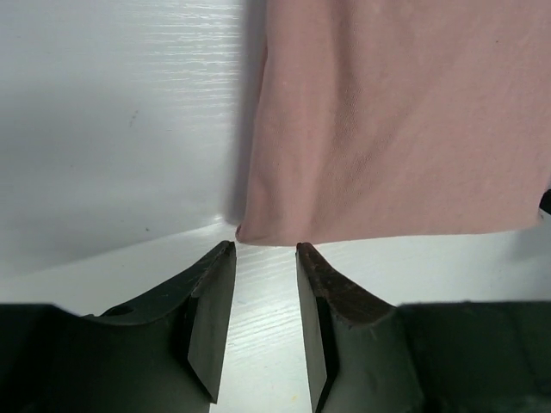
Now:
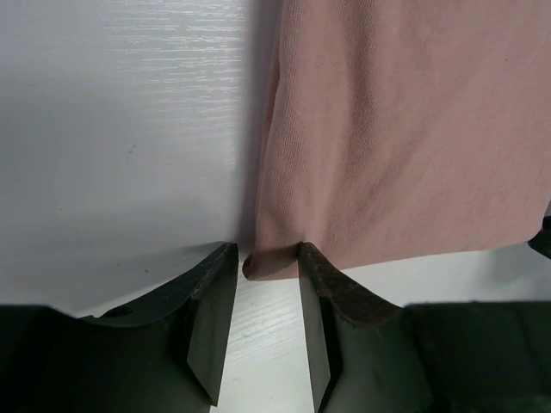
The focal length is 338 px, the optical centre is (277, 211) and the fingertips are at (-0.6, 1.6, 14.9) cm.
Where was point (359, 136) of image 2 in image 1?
[345, 110]
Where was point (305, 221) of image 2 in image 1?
[294, 189]
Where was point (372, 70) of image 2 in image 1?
[355, 46]
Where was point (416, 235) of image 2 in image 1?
[406, 212]
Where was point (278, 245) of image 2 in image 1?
[268, 213]
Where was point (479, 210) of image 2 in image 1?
[472, 192]
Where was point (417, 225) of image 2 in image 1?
[410, 203]
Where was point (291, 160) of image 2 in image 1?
[278, 129]
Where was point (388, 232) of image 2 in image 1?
[379, 208]
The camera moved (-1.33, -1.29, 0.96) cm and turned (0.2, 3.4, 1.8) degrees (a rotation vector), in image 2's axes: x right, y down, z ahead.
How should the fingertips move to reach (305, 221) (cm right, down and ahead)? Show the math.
Match in image 1: (294, 189)
Lens distortion: small
Without the rotation = (294, 189) rotated by (-0.2, -3.4, -1.8) degrees = (273, 190)
Parallax in x = 273 - 305 = -32 px
Pixels from centre = 273 - 277 = -4 px
Depth = (focal length * move right - pixels from centre * move ahead) / parallax = (338 * (-1.33) - (-4) * 0.96) / (-32) = (-449.54 - (-3.84)) / (-32) = -445.7 / (-32) = 13.9 cm
Right of the camera = (x - centre x) * depth / focal length = (305 - 277) * 13.9 / 338 = 1.2 cm
Down from the camera = (y - centre y) * depth / focal length = (221 - 211) * 13.9 / 338 = 0.4 cm
Offset = (right, down, depth) - fingertips = (1.2, 0.4, 13.9) - (-0.6, 1.6, 14.9) = (1.8, -1.2, -1.0) cm
Would closing now pinch that exact spot? maybe
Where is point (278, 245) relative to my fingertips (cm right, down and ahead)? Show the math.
Match in image 1: (268, 213)
Lens distortion: small
Without the rotation = (268, 213) rotated by (-0.2, -3.4, -1.8) degrees = (248, 215)
Parallax in x = 248 - 278 = -30 px
Pixels from centre = 248 - 277 = -29 px
Depth = (focal length * move right - pixels from centre * move ahead) / parallax = (338 * (-1.33) - (-29) * 0.96) / (-30) = (-449.54 - (-27.84)) / (-30) = -421.7 / (-30) = 14.1 cm
Right of the camera = (x - centre x) * depth / focal length = (278 - 277) * 14.1 / 338 = 0.0 cm
Down from the camera = (y - centre y) * depth / focal length = (245 - 211) * 14.1 / 338 = 1.4 cm
Offset = (right, down, depth) - fingertips = (0.0, 1.4, 14.1) - (-0.6, 1.6, 14.9) = (0.6, -0.2, -0.8) cm
Would closing now pinch that exact spot? yes
